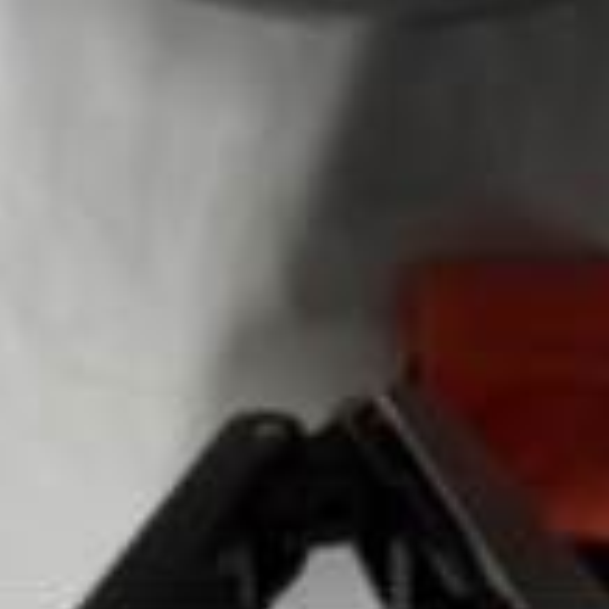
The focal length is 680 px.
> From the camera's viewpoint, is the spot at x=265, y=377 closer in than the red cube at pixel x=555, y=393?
no
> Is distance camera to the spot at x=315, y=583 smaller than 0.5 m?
yes
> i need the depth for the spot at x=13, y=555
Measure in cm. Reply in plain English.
The spot at x=13, y=555 sits 21.3 cm from the camera.
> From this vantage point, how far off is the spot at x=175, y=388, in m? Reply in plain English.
The spot at x=175, y=388 appears at a camera distance of 0.185 m.
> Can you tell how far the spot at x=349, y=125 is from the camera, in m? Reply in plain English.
The camera is separated from the spot at x=349, y=125 by 0.152 m.
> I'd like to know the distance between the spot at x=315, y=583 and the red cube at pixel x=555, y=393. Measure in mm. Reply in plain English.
The spot at x=315, y=583 and the red cube at pixel x=555, y=393 are 118 mm apart.
